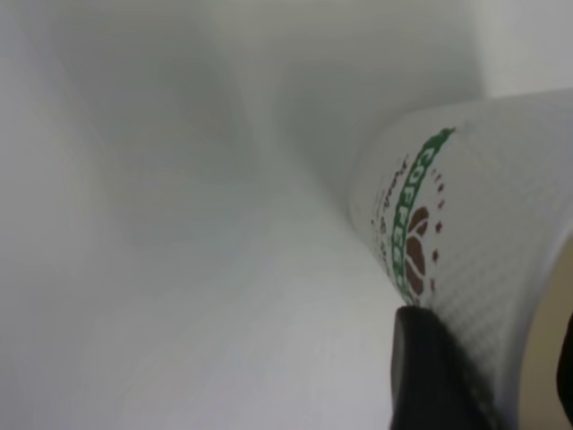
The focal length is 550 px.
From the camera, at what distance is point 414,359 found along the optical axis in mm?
99

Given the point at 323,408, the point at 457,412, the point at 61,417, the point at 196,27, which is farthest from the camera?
the point at 323,408

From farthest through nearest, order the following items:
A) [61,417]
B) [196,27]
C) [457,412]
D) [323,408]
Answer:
[323,408] > [61,417] > [196,27] > [457,412]

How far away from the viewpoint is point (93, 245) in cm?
20.8

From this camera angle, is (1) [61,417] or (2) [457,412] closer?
(2) [457,412]

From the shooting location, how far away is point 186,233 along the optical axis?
21.4cm

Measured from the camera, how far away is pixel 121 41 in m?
0.193

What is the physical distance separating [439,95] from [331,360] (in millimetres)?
121

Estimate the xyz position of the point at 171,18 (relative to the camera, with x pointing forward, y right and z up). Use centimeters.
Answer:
(19.5, -4.3, 7.2)

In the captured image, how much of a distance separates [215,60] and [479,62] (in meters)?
0.106

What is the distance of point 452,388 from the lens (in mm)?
90

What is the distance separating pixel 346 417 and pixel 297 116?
0.136 metres

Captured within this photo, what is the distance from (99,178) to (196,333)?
0.238ft

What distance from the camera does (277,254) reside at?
0.735 feet

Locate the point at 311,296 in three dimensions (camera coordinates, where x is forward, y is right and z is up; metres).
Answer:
(0.231, 0.008, -0.032)

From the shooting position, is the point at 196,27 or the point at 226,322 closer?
the point at 196,27

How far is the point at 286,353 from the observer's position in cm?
23.5

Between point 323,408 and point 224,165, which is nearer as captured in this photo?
point 224,165

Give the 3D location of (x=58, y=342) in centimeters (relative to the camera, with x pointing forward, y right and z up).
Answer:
(21.3, -9.0, -4.7)

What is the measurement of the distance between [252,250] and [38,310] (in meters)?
0.084

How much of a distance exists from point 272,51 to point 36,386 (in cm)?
15.8

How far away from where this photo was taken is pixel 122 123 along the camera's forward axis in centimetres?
20.0

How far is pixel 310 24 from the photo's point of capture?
20.5 cm
